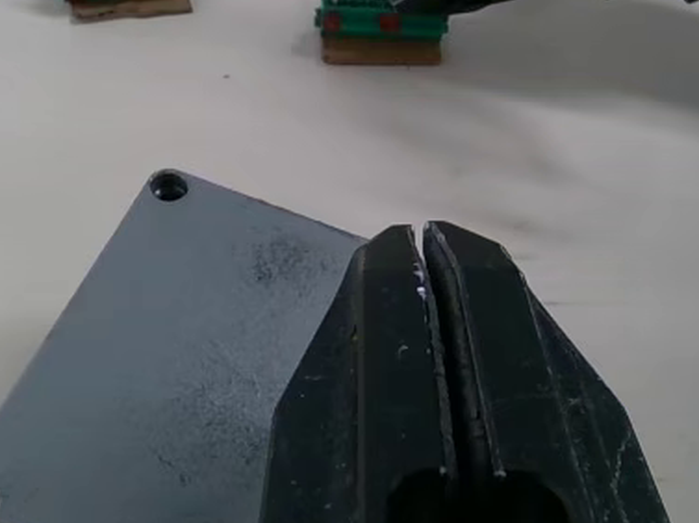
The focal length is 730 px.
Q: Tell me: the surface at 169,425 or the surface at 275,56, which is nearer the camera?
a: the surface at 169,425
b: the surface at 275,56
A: a
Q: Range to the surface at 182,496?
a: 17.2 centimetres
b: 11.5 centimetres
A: b
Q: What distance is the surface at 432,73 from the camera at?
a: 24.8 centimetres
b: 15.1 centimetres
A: a
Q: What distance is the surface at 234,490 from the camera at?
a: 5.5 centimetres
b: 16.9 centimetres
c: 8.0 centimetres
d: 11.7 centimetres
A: d
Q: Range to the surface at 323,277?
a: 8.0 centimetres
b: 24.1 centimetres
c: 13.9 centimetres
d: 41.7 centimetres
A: c
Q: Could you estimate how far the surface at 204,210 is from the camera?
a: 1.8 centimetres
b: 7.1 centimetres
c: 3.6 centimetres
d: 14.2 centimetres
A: d
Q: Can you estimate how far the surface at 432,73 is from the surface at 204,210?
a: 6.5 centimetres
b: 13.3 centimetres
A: b
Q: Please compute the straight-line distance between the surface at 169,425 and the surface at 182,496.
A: 1.1 centimetres
